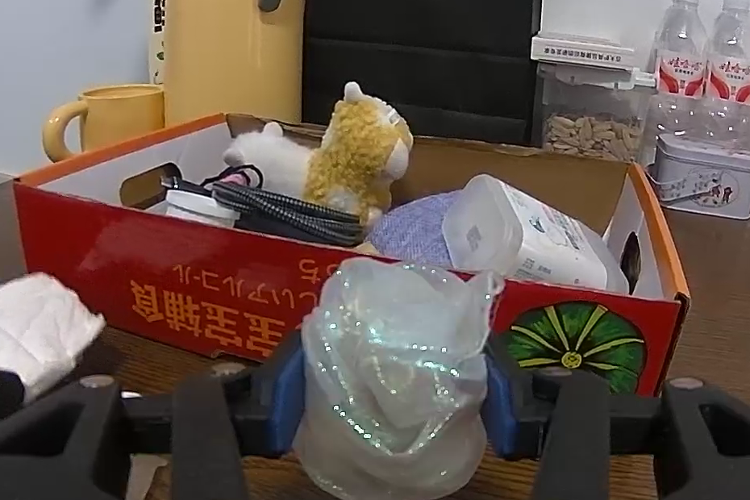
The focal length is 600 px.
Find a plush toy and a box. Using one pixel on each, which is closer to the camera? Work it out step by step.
Plush toy: pixel (361, 153), depth ≈ 36.9 cm
Box: pixel (200, 288), depth ≈ 25.1 cm
Comparison: 25.1 < 36.9
Closer to the camera: box
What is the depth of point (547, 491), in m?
0.06
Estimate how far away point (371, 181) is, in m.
0.38
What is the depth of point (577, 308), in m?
0.20
